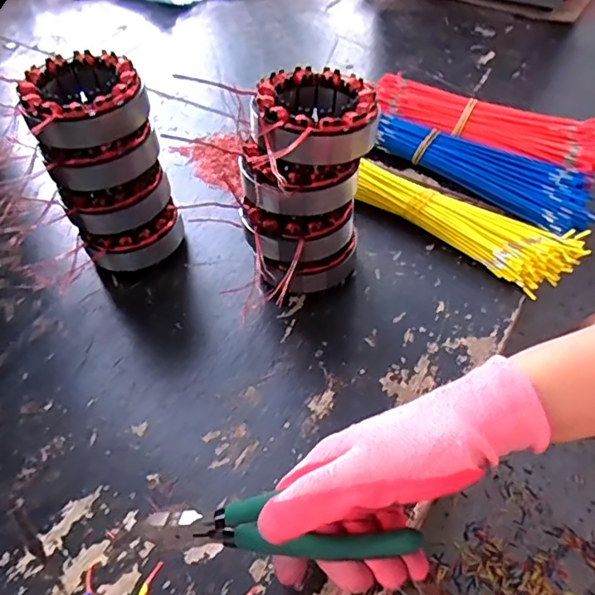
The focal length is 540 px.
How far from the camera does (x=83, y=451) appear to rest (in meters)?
0.373

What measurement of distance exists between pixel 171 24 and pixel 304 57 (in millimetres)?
238

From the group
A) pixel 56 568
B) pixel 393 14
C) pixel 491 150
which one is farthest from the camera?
pixel 393 14

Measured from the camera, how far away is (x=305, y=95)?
403 millimetres

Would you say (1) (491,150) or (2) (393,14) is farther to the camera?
(2) (393,14)

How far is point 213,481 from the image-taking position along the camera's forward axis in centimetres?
35.3

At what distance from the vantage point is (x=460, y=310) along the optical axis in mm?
437

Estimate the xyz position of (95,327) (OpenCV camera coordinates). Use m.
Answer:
(-0.164, 0.024, 0.445)

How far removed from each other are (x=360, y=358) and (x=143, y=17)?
696 millimetres

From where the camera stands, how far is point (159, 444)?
374mm

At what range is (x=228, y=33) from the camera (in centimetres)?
77.5

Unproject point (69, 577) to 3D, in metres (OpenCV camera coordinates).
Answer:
(-0.134, 0.165, 0.320)

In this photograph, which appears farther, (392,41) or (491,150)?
(392,41)

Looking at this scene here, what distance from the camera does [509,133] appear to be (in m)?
0.557

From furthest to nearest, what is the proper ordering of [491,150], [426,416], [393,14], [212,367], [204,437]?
[393,14] → [491,150] → [212,367] → [204,437] → [426,416]

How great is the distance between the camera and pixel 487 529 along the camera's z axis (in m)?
0.854

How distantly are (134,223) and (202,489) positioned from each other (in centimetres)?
22.5

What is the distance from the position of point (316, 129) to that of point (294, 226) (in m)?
0.076

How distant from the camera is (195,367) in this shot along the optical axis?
1.363 feet

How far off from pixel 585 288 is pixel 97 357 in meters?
1.057

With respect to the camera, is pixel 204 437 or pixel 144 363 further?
pixel 144 363

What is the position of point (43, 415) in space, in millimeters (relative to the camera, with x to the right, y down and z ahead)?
(-182, 85, 393)

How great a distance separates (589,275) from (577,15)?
0.569 meters
